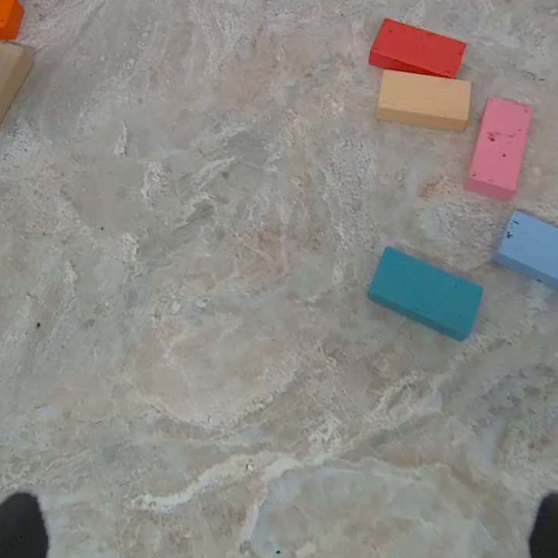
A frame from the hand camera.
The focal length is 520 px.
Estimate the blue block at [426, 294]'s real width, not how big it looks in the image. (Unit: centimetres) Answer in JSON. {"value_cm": 3.1}
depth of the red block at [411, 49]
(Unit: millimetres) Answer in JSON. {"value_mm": 365}
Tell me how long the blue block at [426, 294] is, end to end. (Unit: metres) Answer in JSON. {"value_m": 0.061}
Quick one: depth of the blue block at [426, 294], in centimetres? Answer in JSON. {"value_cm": 30.1}
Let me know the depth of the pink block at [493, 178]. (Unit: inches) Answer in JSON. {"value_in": 12.8}
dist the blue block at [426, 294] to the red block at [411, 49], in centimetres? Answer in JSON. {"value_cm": 16.6}
